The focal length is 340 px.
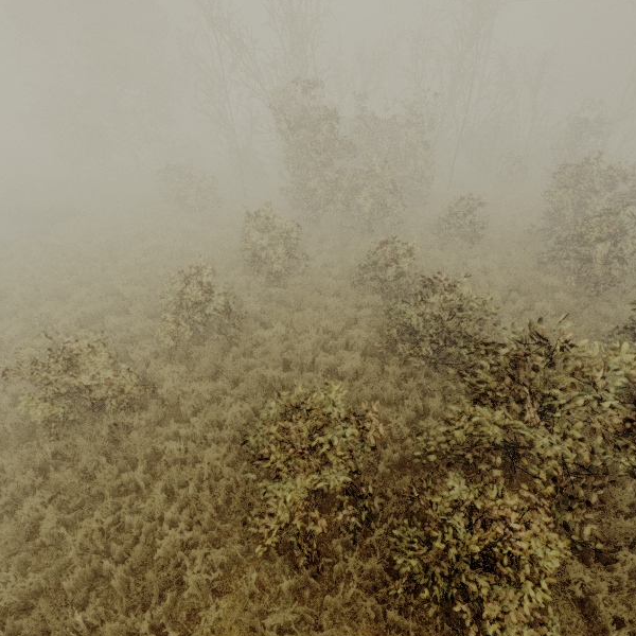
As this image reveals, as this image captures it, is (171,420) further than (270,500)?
Yes

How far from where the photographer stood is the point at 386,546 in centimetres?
523

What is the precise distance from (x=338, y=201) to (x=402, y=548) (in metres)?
13.2

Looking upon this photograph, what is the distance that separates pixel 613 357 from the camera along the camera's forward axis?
4.65m

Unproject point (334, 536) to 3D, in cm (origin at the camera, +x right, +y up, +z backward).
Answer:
(26, -346, -536)

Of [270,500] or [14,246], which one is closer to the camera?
[270,500]

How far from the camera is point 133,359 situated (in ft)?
27.7

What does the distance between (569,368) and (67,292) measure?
14007mm

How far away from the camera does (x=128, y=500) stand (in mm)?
5569

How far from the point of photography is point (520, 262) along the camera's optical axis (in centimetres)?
1282

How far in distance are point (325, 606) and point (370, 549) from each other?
3.22 feet

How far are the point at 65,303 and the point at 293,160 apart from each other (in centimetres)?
1117

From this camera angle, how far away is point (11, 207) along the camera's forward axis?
22.3m

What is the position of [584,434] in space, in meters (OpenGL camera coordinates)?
(5.43, -2.36, -6.87)

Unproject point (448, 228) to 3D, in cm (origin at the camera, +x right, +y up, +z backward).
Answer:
(617, 423, -1593)

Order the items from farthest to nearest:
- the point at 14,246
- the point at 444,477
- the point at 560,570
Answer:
the point at 14,246 > the point at 560,570 > the point at 444,477

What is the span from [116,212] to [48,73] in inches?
1090

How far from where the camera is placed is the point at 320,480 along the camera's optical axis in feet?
16.3

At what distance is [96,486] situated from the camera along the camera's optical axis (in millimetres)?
5635

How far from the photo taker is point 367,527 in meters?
5.47

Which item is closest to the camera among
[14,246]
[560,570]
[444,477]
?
[444,477]

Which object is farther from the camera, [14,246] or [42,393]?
[14,246]
